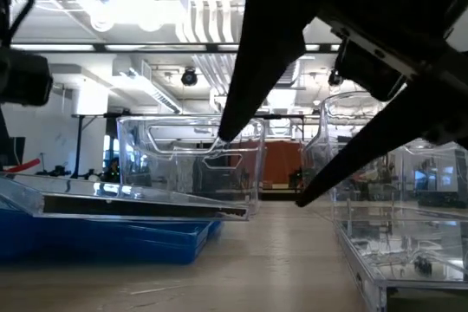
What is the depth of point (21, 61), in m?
0.276
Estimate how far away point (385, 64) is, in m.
0.178
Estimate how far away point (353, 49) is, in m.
0.187
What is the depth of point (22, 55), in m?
0.283
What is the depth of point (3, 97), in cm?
28.6
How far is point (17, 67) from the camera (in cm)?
27.1
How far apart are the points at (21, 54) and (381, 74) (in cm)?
34.2
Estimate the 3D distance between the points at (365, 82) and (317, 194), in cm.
11.5
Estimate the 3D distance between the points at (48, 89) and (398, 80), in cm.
34.4
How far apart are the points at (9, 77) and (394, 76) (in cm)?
35.0
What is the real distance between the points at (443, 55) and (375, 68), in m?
0.068
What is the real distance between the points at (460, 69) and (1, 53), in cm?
37.1
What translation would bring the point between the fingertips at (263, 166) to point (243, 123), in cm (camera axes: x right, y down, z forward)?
-1.1, -2.2, 0.9
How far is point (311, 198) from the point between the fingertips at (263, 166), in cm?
2.9
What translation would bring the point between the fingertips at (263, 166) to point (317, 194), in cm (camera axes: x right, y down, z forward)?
2.4, 1.1, -1.5
